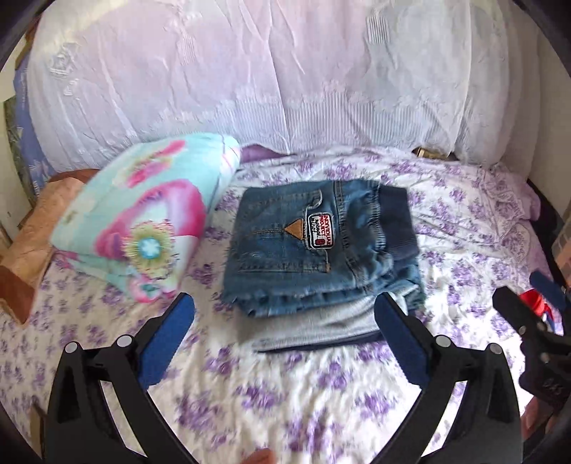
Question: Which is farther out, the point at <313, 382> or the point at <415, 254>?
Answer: the point at <313, 382>

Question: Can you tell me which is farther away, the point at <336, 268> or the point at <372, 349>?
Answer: the point at <372, 349>

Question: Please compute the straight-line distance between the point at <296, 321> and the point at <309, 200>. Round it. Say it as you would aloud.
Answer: fourteen centimetres

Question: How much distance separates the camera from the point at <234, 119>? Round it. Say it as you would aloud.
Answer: forty-six centimetres

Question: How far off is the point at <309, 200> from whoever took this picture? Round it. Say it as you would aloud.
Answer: twenty-five centimetres

